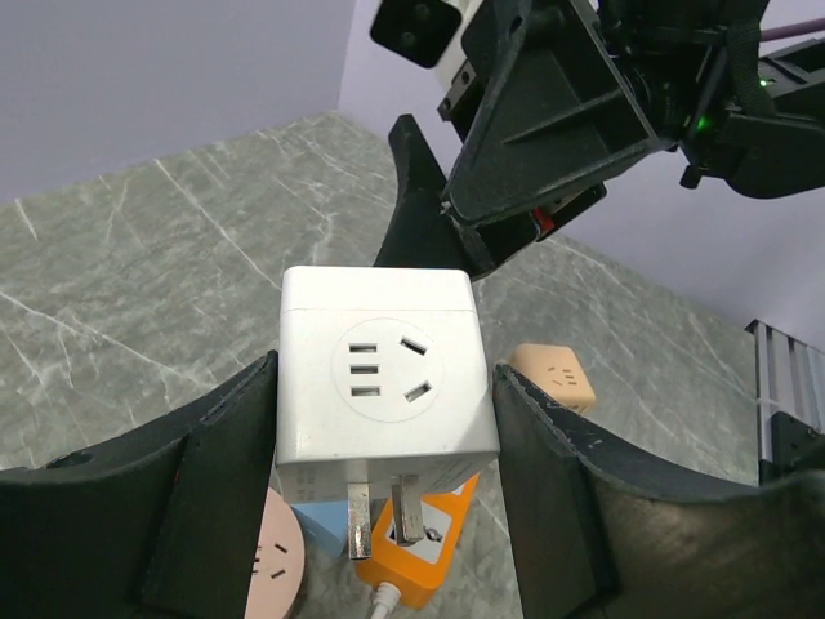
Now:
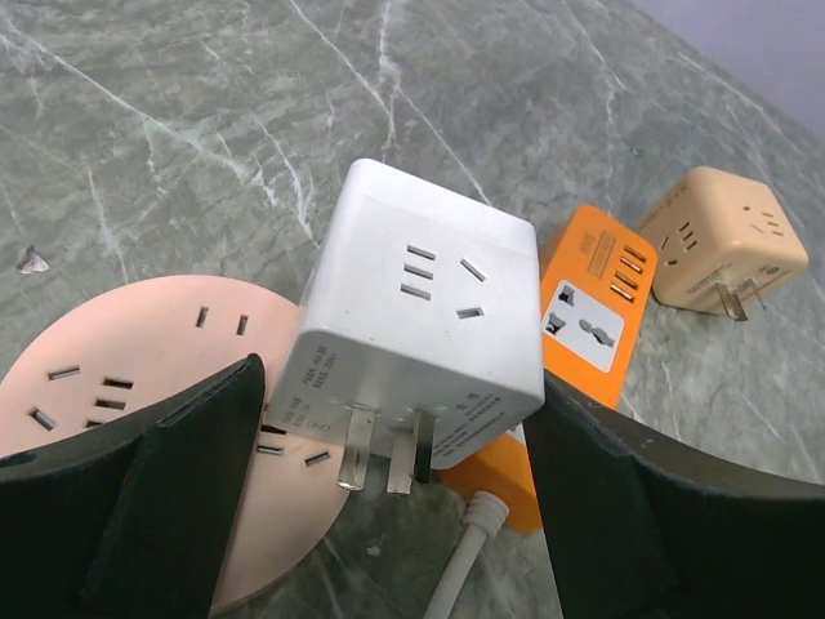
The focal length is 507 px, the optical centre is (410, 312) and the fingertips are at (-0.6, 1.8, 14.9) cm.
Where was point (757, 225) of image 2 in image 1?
[557, 380]
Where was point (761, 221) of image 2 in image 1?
[561, 376]
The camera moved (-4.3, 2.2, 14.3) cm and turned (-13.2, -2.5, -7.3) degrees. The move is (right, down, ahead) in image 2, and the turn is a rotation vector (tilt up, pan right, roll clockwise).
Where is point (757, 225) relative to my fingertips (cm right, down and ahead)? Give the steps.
Match in image 1: (557, 380)
Lens distortion: small
With the camera's turn undone = (557, 380) rotated by (13.2, 2.5, 7.3) degrees = (577, 283)
Disparity in x = 577 - 757 = -180 px
Pixels from centre = 577 - 410 = 167 px
Depth = (focal length * move right - pixels from centre * move ahead) / disparity = (507 * (-4.3) - 167 * 14.3) / (-180) = (-2180.1 - 2388.1) / (-180) = -4568.2 / (-180) = 25.4 cm
Right of the camera ≈ 17.6 cm
Down from the camera ≈ -4.5 cm
Offset = (right, down, depth) - fingertips = (17.6, -4.5, 25.4) - (-0.6, 1.8, 14.9) = (18.2, -6.3, 10.5) cm
Between the fingers? no
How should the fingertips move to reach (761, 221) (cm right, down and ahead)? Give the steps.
Match in image 1: (561, 376)
Lens distortion: small
With the camera's turn undone = (561, 376) rotated by (13.2, 2.5, 7.3) degrees = (582, 279)
Disparity in x = 582 - 761 = -179 px
Pixels from centre = 582 - 410 = 172 px
Depth = (focal length * move right - pixels from centre * move ahead) / disparity = (507 * (-4.3) - 172 * 14.3) / (-179) = (-2180.1 - 2459.6) / (-179) = -4639.7 / (-179) = 25.9 cm
Right of the camera ≈ 18.2 cm
Down from the camera ≈ -4.8 cm
Offset = (right, down, depth) - fingertips = (18.2, -4.8, 25.9) - (-0.6, 1.8, 14.9) = (18.8, -6.6, 11.0) cm
Between the fingers? no
